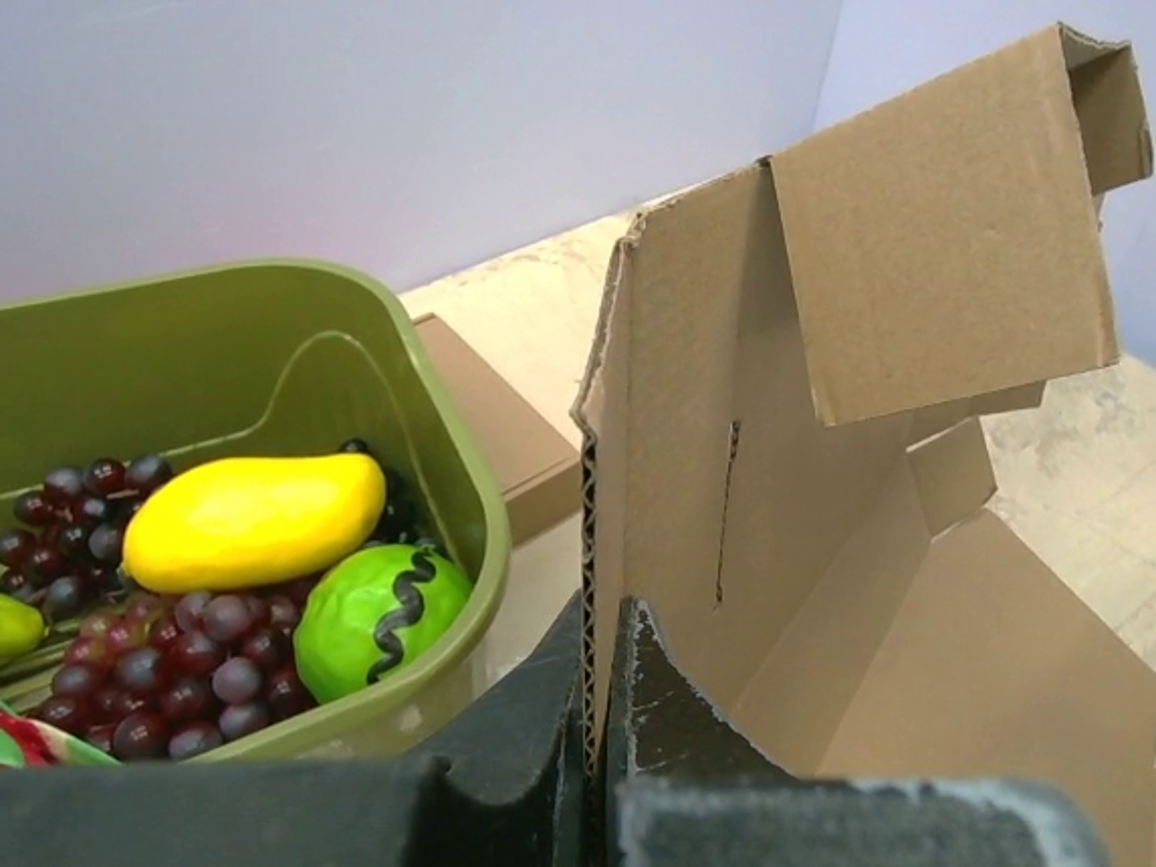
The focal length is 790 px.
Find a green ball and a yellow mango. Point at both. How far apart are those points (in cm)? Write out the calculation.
Green ball: at (337, 650), depth ≈ 31.6 cm
Yellow mango: at (239, 523), depth ≈ 36.4 cm
Difference across the image ≈ 8.2 cm
Depth difference = 36.4 - 31.6 = 4.8 cm
Total distance = √(difference across the image² + depth difference²) = √(8.2² + 4.8²) = 9.5 cm
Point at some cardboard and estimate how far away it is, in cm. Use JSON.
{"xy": [818, 317], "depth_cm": 16.3}
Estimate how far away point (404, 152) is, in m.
0.604
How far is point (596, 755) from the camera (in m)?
0.098
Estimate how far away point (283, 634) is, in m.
0.365
